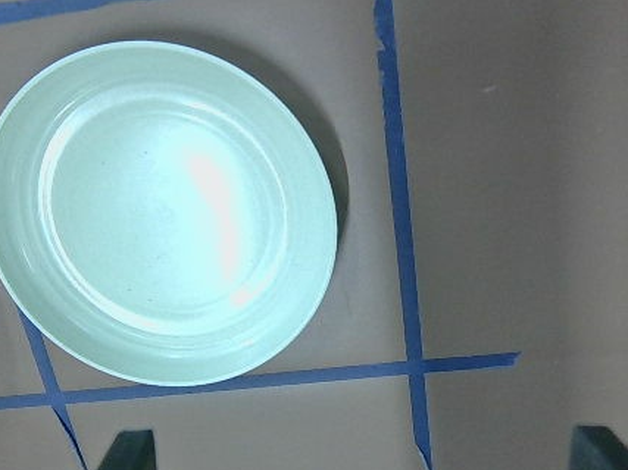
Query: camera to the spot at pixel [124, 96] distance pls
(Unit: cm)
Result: Roughly 36.6 centimeters.
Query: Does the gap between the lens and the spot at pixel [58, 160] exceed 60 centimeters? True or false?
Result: false
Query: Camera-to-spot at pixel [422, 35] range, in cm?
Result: Maybe 35.6 centimeters.
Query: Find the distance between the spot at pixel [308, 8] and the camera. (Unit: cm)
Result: That's 35.6 centimeters.
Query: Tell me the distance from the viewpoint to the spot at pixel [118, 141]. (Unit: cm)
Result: Depth: 37.9 centimeters.
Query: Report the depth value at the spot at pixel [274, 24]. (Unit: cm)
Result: The spot at pixel [274, 24] sits about 36.0 centimeters away.
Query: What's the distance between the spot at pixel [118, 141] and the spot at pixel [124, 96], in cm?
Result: It comes to 2.6 centimeters.
